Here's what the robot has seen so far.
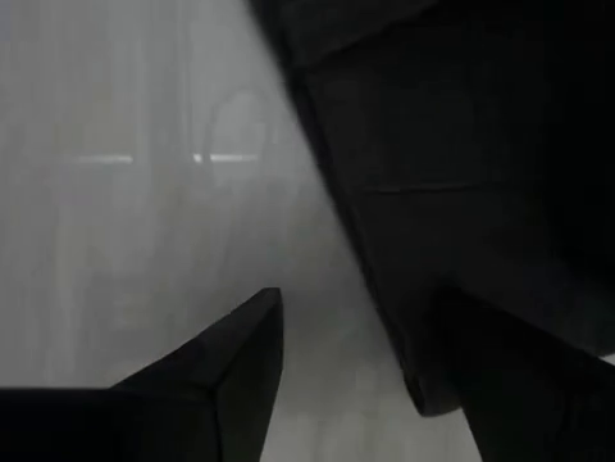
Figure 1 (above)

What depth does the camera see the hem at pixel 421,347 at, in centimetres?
10.5
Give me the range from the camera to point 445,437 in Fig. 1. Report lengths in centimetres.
10.6
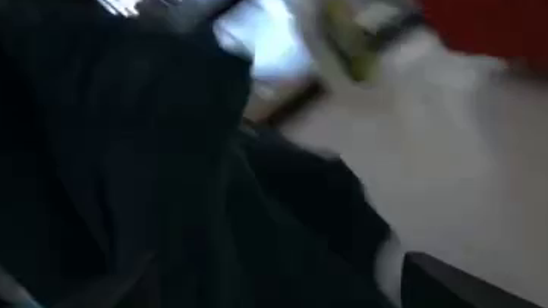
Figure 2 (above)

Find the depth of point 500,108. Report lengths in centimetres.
46.7
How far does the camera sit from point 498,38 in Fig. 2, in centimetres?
45.4
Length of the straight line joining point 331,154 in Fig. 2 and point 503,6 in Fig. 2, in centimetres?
22.4
